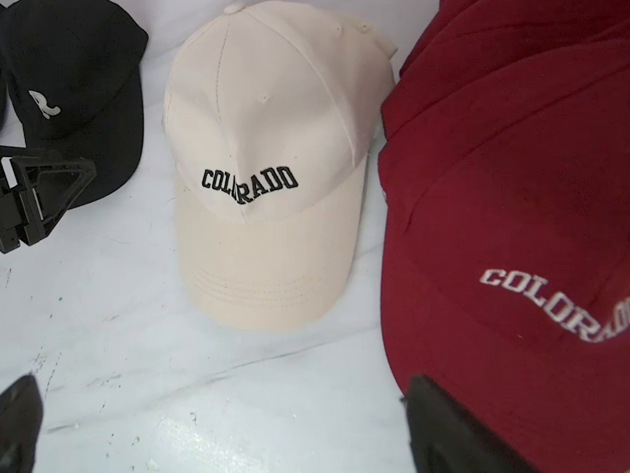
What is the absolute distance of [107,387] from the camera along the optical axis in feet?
1.158

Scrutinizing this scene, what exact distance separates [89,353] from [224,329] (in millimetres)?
157

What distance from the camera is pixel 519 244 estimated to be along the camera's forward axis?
0.217 m

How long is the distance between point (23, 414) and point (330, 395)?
0.862ft

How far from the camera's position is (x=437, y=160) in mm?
223

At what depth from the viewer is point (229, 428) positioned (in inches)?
13.04

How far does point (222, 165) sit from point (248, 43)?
8.5 centimetres

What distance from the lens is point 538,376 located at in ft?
0.879

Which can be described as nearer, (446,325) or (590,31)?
(590,31)

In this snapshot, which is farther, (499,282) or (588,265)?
(499,282)

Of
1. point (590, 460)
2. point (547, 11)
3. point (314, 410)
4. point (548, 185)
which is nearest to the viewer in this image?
point (548, 185)

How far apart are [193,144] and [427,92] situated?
0.166 meters

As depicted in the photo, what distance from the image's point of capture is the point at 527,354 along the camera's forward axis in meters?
0.265

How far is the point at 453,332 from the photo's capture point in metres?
0.279

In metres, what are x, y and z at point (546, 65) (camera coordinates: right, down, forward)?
(0.099, -0.072, 0.188)

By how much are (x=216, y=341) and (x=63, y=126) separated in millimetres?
275

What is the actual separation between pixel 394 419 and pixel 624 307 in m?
0.154

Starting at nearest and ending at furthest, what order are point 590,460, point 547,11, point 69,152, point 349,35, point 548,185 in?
point 548,185
point 547,11
point 349,35
point 590,460
point 69,152

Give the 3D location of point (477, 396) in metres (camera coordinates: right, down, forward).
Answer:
(0.096, 0.091, 0.282)

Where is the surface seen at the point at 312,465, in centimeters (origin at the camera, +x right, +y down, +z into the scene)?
(-0.8, 16.3, 31.9)

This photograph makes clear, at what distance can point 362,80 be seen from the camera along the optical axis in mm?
250

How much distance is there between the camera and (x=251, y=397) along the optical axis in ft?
1.081

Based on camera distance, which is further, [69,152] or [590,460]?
[69,152]
